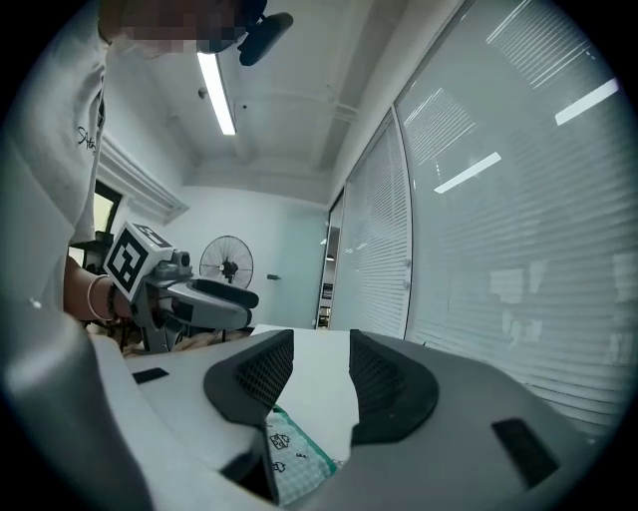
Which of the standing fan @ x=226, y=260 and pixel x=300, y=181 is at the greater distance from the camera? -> Pixel x=300, y=181.
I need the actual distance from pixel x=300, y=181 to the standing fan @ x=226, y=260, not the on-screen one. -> 1.98 meters.
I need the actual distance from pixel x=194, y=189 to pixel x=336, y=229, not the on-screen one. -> 2.89 meters.
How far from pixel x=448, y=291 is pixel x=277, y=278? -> 2.21 meters.
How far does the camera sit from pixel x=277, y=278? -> 2.31 meters.
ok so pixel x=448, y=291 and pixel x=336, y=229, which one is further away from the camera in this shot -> Pixel x=336, y=229.
